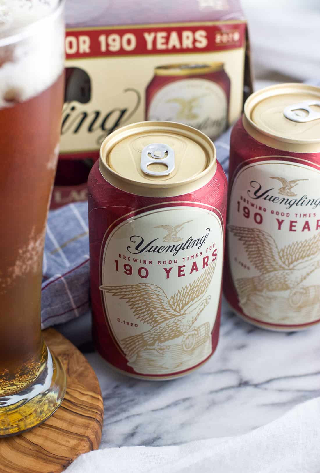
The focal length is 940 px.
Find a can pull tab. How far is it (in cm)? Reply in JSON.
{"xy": [157, 158], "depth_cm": 44.4}
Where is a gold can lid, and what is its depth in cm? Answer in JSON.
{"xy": [158, 158], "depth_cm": 44.4}
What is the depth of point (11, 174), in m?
0.380
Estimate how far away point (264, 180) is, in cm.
46.8
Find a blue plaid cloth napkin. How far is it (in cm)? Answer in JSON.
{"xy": [76, 257], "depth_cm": 55.5}
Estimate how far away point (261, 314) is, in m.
0.521
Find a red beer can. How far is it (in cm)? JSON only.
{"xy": [156, 248], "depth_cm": 43.7}
